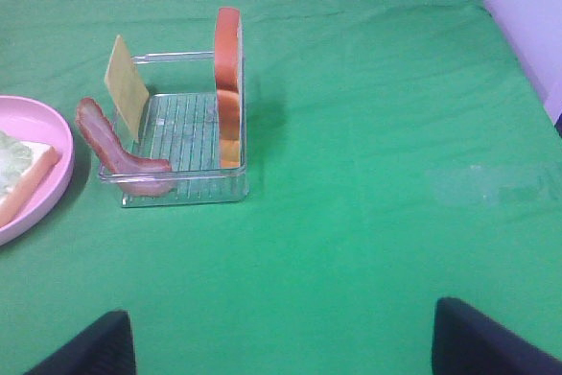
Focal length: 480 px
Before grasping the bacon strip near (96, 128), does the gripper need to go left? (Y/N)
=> Y
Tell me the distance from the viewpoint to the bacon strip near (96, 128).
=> Roughly 0.43 m
